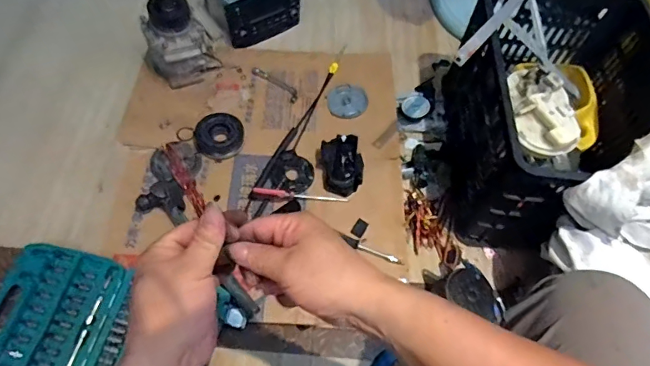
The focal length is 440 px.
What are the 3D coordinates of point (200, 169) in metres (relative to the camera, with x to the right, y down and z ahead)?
(-0.269, -0.028, 0.939)

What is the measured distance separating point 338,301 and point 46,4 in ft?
4.434

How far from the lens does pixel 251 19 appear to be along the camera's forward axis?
1.126m

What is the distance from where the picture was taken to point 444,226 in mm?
929

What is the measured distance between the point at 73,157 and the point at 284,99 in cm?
49.7

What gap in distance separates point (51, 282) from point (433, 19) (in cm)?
116.9

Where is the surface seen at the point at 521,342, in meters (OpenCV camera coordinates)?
(0.140, 0.114, 0.314)

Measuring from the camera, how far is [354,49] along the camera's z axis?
3.954ft

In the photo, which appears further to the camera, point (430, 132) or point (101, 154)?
point (430, 132)

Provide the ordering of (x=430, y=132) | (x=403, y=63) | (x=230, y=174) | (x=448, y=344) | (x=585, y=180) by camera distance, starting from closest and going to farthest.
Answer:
(x=448, y=344) → (x=585, y=180) → (x=230, y=174) → (x=430, y=132) → (x=403, y=63)

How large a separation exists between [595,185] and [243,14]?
0.867 metres

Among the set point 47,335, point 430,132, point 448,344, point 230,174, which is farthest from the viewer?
point 430,132

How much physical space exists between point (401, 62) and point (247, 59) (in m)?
0.409

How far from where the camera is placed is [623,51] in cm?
97.7

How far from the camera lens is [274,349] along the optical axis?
0.768 m

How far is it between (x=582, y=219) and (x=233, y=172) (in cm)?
66.3

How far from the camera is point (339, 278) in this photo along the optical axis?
1.054 feet

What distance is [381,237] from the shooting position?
885 millimetres

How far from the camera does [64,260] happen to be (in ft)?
2.645

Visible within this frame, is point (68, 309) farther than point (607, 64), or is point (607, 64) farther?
point (607, 64)

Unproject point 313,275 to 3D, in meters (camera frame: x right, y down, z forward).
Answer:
(-0.008, 0.069, 0.322)

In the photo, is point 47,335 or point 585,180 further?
point 47,335

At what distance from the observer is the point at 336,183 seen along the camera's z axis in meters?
0.905
